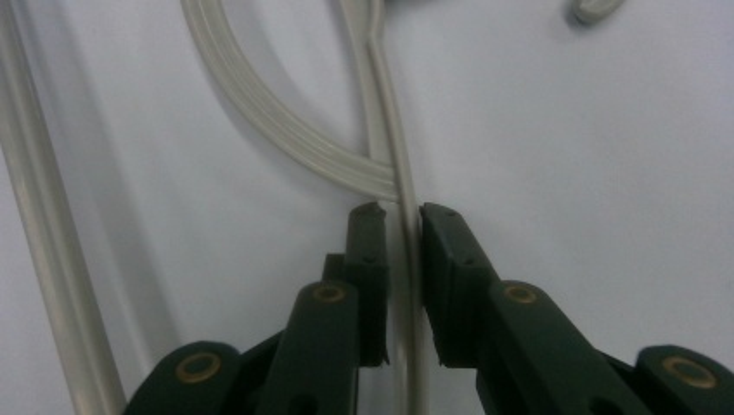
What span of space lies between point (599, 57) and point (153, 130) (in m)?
0.134

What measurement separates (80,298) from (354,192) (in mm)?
72

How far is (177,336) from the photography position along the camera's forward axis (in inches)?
4.25

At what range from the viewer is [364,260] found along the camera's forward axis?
2.79 inches

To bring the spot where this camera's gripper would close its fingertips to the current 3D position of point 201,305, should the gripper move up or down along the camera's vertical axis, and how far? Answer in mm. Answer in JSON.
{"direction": "down", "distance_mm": 22}

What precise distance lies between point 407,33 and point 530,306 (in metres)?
0.085

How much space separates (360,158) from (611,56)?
0.082 meters

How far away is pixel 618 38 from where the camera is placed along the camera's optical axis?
0.112 metres

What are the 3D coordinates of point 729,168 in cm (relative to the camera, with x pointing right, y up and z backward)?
(10.8, 1.2, -11.1)

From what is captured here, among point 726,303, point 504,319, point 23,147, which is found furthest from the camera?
point 726,303

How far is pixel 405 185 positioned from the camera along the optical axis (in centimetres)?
9.4

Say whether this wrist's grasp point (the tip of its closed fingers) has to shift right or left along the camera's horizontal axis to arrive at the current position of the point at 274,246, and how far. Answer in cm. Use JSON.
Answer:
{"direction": "left", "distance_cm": 3.5}

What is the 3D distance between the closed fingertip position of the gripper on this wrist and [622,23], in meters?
0.092

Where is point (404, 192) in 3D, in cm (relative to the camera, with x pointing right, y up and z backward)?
(0.9, 0.4, -9.1)

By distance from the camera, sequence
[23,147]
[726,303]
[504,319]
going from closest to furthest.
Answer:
[504,319] < [23,147] < [726,303]

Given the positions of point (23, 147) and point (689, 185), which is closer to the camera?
point (23, 147)

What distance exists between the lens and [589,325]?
4.31 inches

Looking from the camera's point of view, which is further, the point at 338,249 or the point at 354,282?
the point at 338,249

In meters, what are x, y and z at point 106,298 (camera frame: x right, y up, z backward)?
(-0.075, -0.026, -0.108)

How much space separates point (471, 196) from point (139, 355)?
0.349 feet

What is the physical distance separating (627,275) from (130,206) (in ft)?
0.482

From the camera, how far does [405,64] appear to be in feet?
0.365

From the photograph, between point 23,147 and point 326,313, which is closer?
point 326,313

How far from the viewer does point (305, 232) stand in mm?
109

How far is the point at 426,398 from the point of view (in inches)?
4.22

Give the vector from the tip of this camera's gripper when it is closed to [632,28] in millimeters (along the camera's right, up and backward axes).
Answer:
(71, 61, 0)

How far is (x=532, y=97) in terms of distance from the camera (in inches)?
4.39
